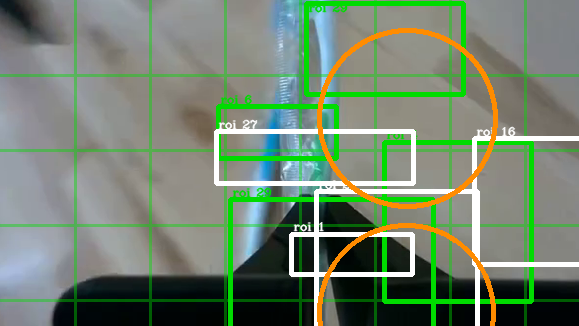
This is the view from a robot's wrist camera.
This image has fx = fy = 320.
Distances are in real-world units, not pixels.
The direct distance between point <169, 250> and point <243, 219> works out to 5 cm.
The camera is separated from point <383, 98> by 19 cm.
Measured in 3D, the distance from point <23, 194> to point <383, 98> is 28 cm.
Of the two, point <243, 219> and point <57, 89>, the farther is point <57, 89>.
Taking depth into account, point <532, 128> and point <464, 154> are 4 cm apart.
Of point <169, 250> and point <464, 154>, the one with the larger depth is point <169, 250>.
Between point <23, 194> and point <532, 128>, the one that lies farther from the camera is point <23, 194>.
